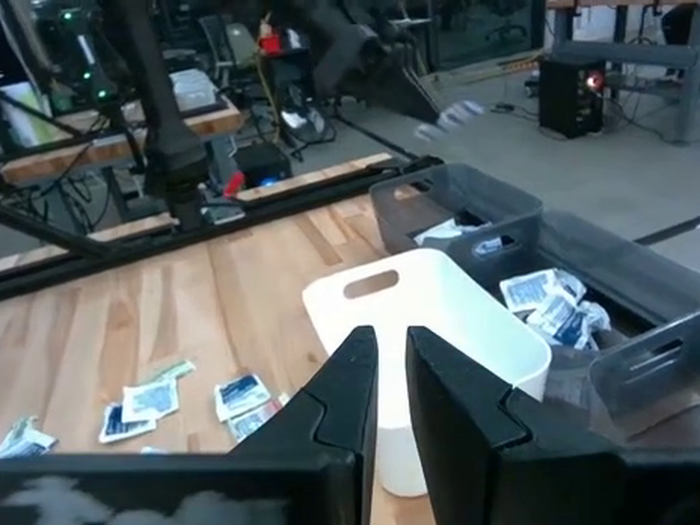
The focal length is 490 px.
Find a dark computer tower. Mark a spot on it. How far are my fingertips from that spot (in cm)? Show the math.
Where the fingertips would meet: at (403, 354), depth ≈ 10.9 cm
Dark computer tower: at (571, 76), depth ≈ 302.4 cm
Ahead = object depth - fingertip depth = 302.4 - 10.9 = 291.5 cm
Right of the fingertips ≈ 132.9 cm
Down from the fingertips ≈ -123.1 cm
Distance = √(ahead² + right² + down²) = √(291.5² + 132.9² + (-123.1)²) = 343.2 cm
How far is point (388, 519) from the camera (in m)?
0.32
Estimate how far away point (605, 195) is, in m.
2.43
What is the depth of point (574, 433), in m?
0.06
